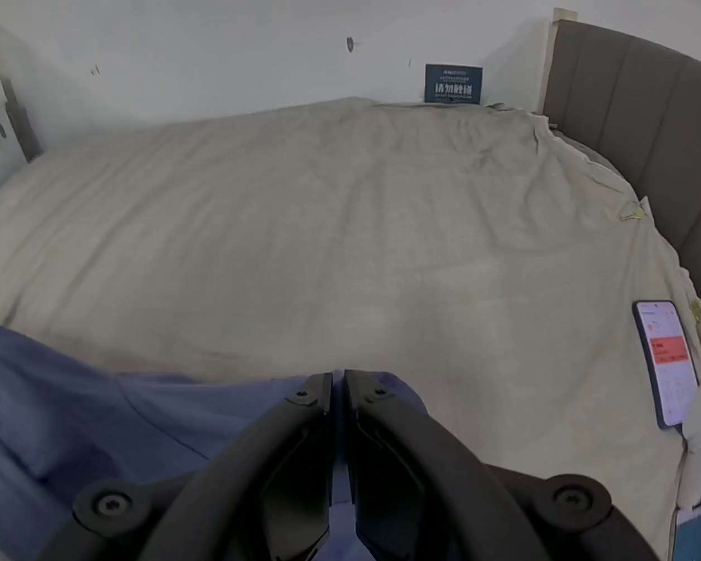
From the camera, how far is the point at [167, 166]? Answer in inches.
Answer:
23.8 inches from the camera.
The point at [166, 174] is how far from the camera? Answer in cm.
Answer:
I'd say 57.5 centimeters.
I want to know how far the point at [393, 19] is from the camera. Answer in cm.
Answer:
About 66.6 centimeters.
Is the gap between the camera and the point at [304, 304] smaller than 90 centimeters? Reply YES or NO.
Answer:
YES
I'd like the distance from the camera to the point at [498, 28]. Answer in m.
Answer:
Its depth is about 0.642 meters.
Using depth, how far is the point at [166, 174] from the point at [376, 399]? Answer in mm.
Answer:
Estimated: 680 millimeters.
